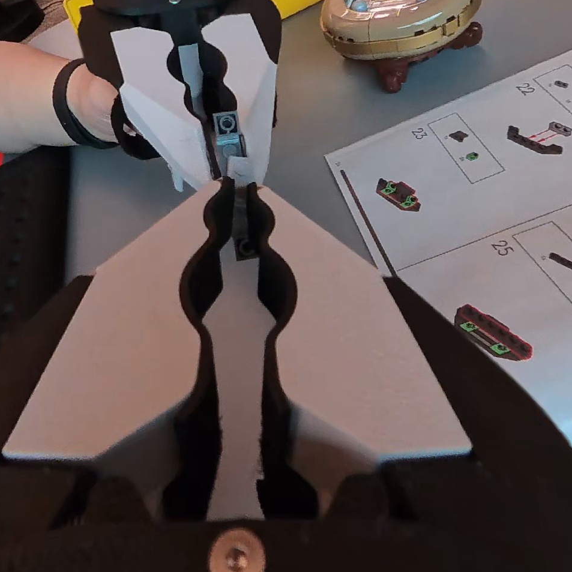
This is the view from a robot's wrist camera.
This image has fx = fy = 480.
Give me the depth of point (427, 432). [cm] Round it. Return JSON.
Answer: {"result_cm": 7}
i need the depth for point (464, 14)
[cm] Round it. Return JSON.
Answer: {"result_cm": 27}
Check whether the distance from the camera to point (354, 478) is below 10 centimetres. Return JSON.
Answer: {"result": true}
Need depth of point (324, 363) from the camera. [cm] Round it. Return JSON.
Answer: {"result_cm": 8}
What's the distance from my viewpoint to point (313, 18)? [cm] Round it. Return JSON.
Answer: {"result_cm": 39}
